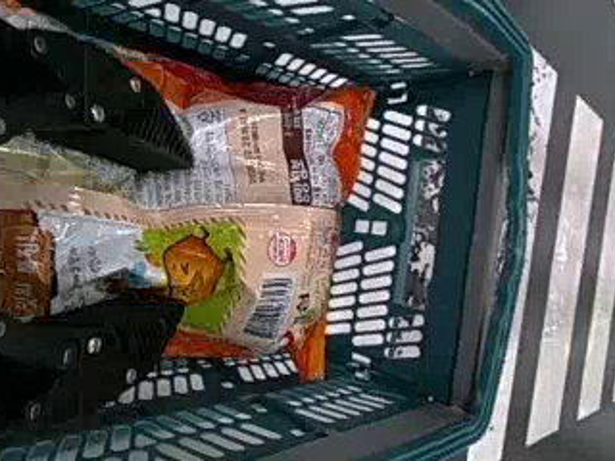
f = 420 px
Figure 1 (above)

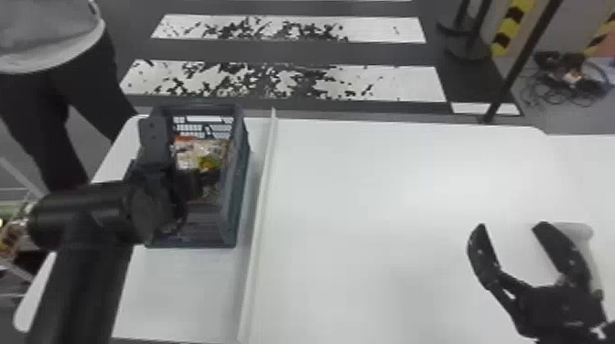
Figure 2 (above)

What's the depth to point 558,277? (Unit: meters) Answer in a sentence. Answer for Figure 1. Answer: In camera coordinates, point 558,277 has a depth of 2.53 m.
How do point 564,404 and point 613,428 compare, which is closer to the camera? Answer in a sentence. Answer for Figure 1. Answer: Between point 564,404 and point 613,428, the lens is nearest to point 564,404.
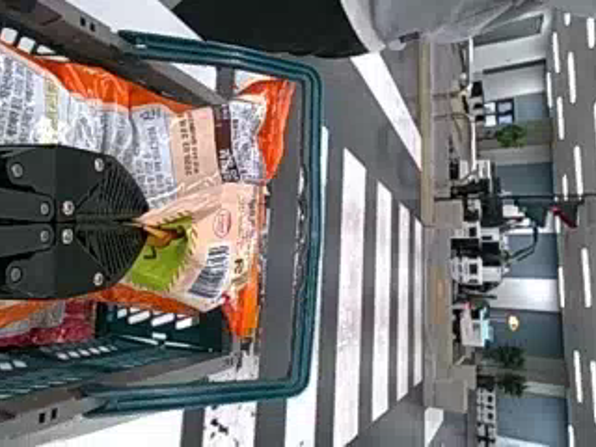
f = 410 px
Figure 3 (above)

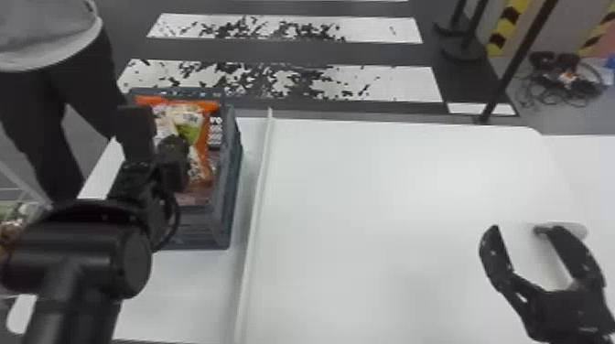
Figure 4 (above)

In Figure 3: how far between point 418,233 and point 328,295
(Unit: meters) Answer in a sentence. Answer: The direct distance between point 418,233 and point 328,295 works out to 3.35 m.
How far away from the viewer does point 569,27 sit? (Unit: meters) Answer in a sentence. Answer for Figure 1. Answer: The camera sees point 569,27 at a depth of 2.30 m.
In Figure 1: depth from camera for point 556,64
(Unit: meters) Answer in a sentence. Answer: The camera sees point 556,64 at a depth of 2.24 m.
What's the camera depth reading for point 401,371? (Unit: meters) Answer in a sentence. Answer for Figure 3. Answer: The estimated depth of point 401,371 from the camera is 4.70 m.
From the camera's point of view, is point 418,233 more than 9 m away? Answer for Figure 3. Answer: no
